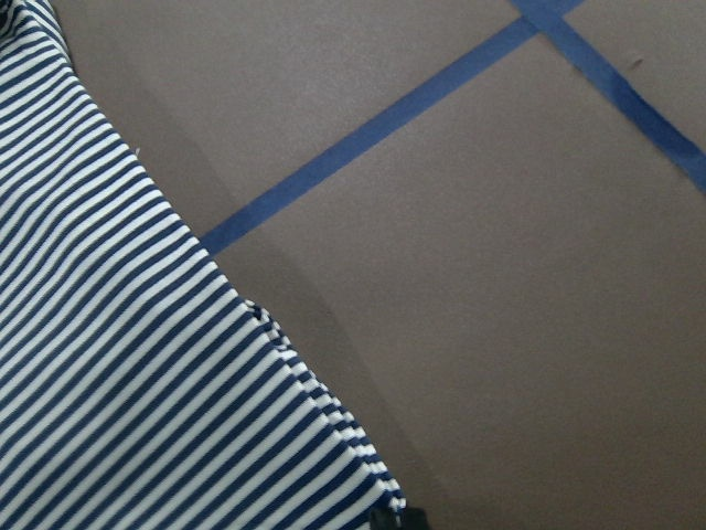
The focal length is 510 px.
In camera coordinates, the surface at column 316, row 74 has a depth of 21.0 centimeters.
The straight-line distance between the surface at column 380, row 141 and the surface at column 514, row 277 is 7.2 centimeters.
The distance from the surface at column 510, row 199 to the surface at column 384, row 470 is 10.1 centimeters.
